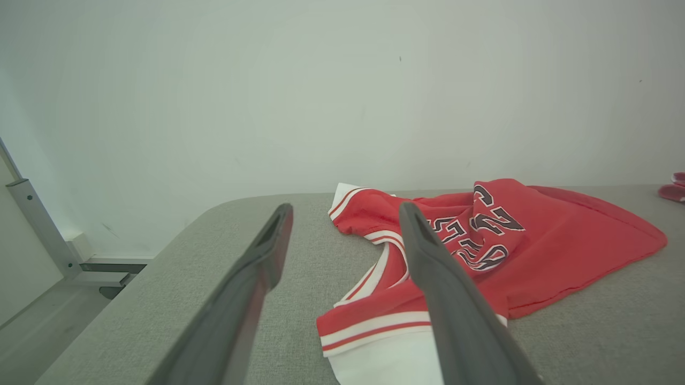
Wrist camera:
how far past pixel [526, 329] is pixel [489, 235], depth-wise 6.3 centimetres
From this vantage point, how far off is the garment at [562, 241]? 31.3 centimetres
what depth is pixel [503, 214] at 35.3 centimetres
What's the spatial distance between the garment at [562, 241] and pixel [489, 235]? 10.2 centimetres
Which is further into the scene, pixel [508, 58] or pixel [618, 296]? Pixel [508, 58]
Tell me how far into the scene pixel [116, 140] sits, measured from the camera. 69.3 centimetres
